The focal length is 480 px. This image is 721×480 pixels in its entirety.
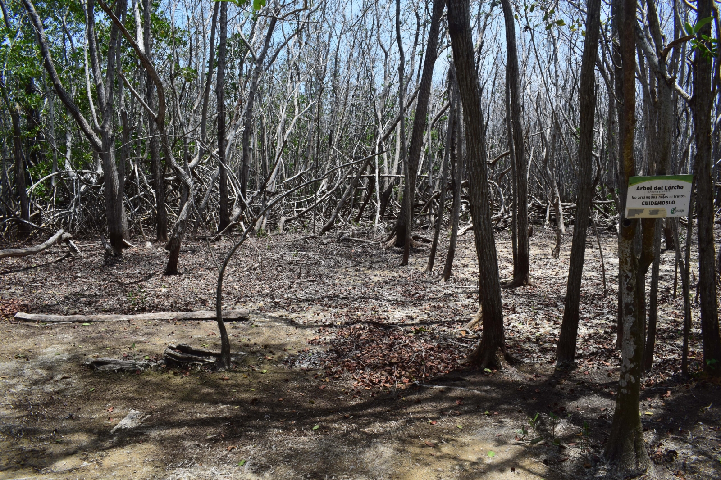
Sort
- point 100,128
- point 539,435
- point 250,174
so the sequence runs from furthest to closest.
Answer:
point 250,174, point 100,128, point 539,435

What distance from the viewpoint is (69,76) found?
40.5ft

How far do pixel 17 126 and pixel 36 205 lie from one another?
220 cm

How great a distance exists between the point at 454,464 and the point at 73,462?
2.07 metres

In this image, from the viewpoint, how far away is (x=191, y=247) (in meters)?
9.49

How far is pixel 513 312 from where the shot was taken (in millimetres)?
5344

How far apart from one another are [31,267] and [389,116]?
1016 centimetres

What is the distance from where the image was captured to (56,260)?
8070 mm

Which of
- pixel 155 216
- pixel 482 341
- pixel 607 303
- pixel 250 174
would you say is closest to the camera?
pixel 482 341

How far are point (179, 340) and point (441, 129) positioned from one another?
11932 millimetres

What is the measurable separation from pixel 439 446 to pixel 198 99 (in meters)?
12.1

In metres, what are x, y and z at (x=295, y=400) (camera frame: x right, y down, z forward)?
(-0.46, 1.15, 3.47)

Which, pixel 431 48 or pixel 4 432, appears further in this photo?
pixel 431 48

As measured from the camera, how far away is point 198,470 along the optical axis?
2.60 metres

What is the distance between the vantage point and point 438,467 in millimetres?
2588

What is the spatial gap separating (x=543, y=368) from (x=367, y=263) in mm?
4686

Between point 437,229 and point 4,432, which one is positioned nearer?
point 4,432

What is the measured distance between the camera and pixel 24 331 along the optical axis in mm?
4824

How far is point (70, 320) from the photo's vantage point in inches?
203

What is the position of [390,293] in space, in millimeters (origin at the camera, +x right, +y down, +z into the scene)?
(394, 697, 6273)

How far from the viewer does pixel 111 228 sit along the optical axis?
331 inches

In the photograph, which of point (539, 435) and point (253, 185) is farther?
point (253, 185)

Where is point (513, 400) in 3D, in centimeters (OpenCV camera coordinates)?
(105, 111, 334)
